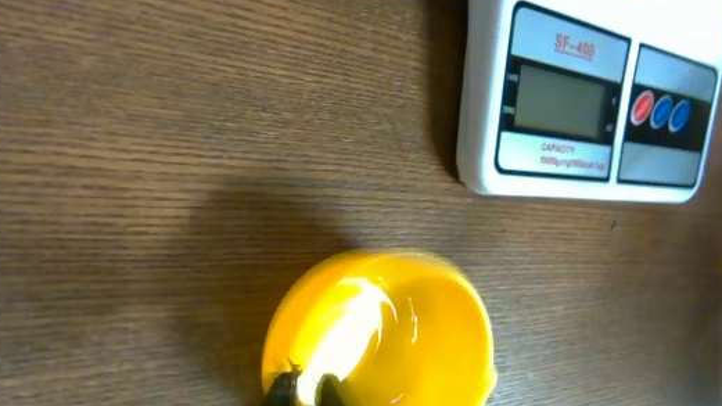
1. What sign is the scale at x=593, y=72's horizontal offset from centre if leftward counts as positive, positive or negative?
Negative
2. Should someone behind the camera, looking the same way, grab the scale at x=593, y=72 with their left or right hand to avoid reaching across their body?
Right
